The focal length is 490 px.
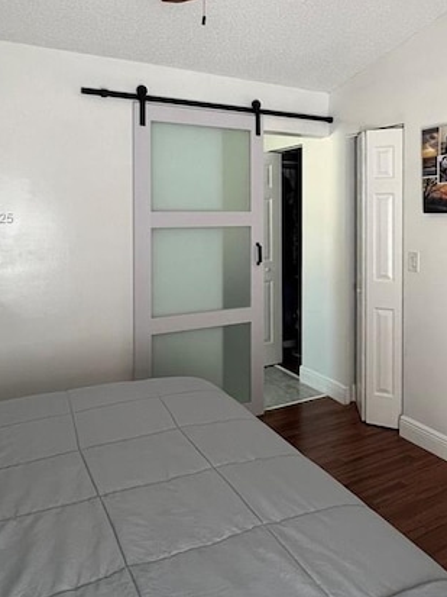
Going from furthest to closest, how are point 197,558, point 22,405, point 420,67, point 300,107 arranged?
point 300,107
point 420,67
point 22,405
point 197,558

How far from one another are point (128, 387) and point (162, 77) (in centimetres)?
196

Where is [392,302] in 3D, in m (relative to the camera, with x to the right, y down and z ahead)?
(1.16, 0.00, 3.26)

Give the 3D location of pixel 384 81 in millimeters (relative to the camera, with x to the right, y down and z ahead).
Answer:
(1119, -1515, 3098)

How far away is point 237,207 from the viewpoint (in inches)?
138

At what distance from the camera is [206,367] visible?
3.59m

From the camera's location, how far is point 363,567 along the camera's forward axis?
3.74 ft

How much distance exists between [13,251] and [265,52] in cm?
192

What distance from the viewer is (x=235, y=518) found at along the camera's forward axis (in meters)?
1.33

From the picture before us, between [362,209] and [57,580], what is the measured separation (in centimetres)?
275

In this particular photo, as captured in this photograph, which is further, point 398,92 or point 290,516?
point 398,92

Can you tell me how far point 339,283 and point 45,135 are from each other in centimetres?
235

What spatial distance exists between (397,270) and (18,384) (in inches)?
94.2

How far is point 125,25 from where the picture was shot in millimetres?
2591

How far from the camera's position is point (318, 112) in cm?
365

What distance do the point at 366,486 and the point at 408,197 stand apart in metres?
1.74

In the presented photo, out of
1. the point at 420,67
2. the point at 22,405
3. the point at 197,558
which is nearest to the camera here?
the point at 197,558

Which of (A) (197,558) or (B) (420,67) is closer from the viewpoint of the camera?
(A) (197,558)

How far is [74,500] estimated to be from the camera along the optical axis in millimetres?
1475

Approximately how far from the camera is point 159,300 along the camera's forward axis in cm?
336

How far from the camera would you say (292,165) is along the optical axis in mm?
4536

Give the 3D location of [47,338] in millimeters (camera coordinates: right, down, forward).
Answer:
(-982, 183, 3045)

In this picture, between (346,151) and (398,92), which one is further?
(346,151)
